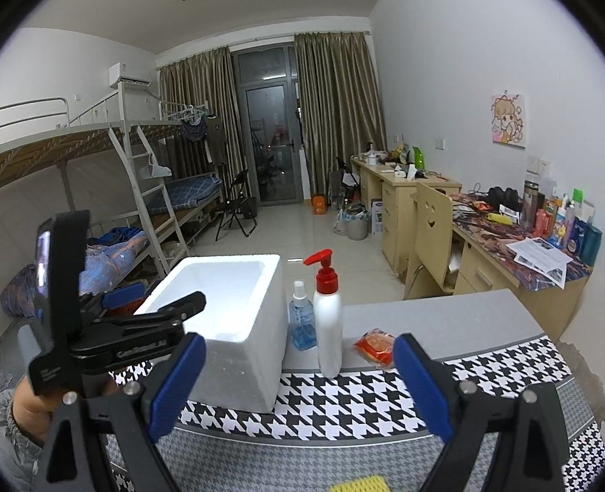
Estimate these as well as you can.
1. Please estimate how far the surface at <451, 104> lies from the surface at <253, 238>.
244cm
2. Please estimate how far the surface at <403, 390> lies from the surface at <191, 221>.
319cm
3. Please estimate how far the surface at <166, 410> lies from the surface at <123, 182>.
338cm
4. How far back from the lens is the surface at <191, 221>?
302cm
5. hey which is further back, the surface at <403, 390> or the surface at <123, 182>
the surface at <123, 182>
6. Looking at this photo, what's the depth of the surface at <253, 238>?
286cm
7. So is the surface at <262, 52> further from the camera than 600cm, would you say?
no
